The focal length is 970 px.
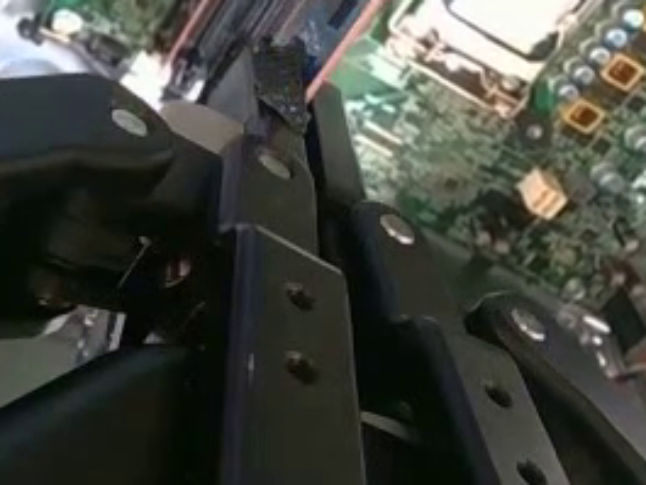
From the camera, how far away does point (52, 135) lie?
0.098m

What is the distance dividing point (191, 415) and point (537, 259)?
0.285 metres

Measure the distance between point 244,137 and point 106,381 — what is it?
0.177ft

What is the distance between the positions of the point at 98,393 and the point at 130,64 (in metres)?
0.229

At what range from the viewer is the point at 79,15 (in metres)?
0.285

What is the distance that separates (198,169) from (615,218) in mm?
254

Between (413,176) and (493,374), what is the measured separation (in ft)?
0.763

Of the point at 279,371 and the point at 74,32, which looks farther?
the point at 74,32

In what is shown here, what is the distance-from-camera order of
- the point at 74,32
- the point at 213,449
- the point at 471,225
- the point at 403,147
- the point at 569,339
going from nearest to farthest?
the point at 213,449
the point at 569,339
the point at 74,32
the point at 403,147
the point at 471,225

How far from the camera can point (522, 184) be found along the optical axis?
0.332 meters

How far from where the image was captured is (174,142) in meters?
0.119

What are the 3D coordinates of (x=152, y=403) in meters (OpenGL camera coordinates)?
(-0.015, -0.014, -0.082)

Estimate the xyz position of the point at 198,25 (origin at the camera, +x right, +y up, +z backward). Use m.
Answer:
(-0.037, 0.064, -0.279)

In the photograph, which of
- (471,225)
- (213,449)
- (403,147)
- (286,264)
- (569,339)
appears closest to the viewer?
(213,449)

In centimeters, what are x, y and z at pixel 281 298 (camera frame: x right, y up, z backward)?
(-0.4, -0.5, -9.2)

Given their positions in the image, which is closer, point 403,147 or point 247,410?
point 247,410

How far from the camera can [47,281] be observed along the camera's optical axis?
0.350ft

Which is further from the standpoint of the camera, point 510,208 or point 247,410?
point 510,208

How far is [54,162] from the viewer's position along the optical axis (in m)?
0.096

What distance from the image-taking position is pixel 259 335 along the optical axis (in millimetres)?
85

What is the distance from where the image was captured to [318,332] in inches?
3.56

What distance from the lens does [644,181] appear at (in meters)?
0.336
